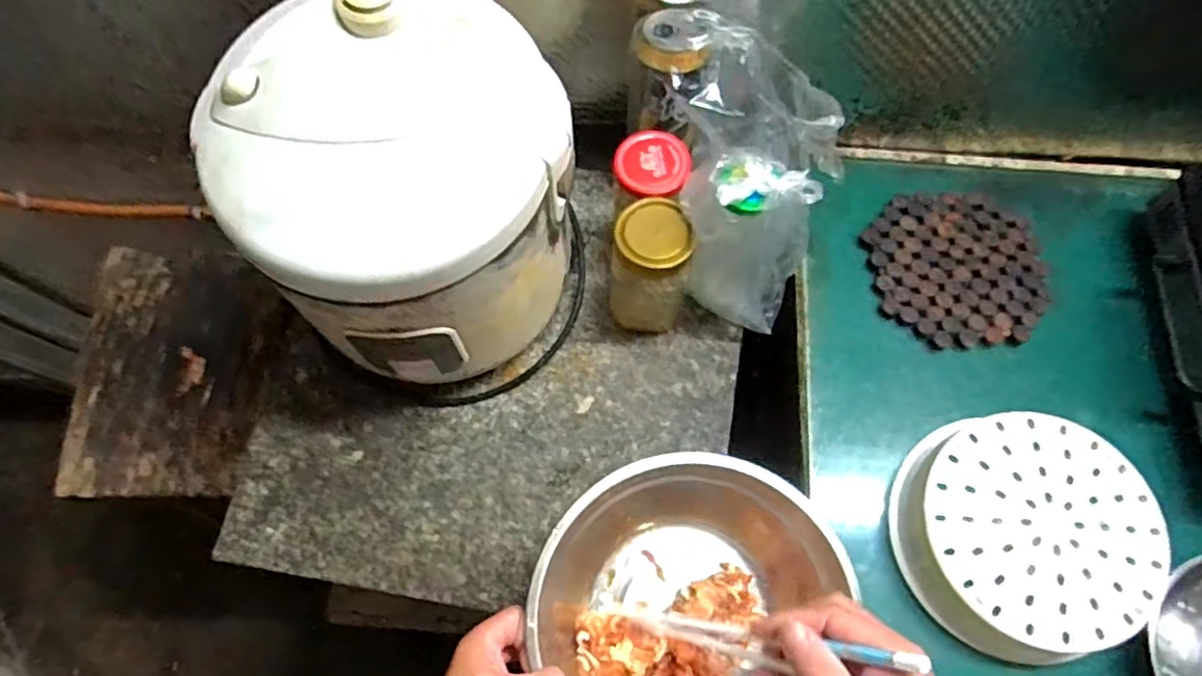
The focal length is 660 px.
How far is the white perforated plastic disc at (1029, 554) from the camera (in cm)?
54.3
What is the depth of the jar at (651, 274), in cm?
59.8
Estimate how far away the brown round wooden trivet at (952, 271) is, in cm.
64.8
